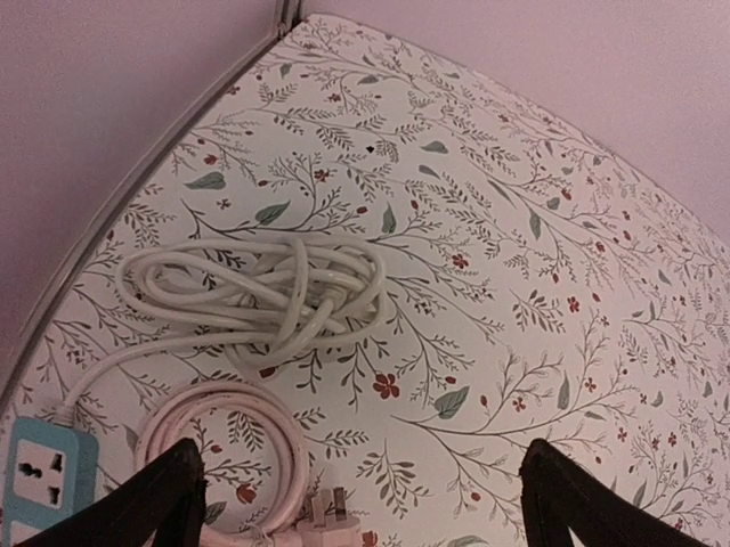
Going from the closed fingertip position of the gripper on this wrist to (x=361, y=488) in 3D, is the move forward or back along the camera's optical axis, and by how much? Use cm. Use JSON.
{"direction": "forward", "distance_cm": 12.5}

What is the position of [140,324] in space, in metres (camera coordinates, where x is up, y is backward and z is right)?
(-0.038, -0.229, -0.147)

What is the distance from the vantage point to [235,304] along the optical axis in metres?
0.245

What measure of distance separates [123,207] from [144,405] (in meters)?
0.159

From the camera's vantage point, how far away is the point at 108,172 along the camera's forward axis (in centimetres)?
28.0

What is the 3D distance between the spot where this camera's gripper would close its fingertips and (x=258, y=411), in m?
0.150

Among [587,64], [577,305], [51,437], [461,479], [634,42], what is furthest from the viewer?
[587,64]

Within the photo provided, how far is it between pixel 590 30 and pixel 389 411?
0.513 meters

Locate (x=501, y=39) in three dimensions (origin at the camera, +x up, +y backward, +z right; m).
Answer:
(0.311, -0.446, 0.191)

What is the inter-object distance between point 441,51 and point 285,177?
0.341 m

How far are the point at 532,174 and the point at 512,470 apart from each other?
317 mm

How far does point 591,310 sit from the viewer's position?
33.9cm

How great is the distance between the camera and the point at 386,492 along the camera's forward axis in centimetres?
22.0

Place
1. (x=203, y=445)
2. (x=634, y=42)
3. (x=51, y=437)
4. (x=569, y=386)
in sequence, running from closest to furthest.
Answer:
(x=51, y=437), (x=203, y=445), (x=569, y=386), (x=634, y=42)

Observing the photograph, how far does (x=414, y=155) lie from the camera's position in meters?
0.370

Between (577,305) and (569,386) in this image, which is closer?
(569,386)

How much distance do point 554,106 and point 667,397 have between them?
1.395ft

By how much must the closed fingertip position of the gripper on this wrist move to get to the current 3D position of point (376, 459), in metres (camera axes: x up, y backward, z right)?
(-0.071, -0.137, 0.009)

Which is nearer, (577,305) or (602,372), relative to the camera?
(602,372)

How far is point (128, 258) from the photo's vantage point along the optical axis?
0.234 meters

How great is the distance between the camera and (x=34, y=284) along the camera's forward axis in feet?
0.742

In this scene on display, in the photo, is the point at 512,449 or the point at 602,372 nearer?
the point at 512,449

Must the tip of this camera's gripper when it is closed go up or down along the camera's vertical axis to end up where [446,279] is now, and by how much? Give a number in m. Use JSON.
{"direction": "up", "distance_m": 0.042}

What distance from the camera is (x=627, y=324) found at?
1.134 feet

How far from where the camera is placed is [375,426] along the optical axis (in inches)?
9.44

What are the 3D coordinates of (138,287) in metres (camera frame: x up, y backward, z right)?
(-0.014, -0.227, -0.147)

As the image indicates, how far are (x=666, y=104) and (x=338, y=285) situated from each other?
0.553 metres
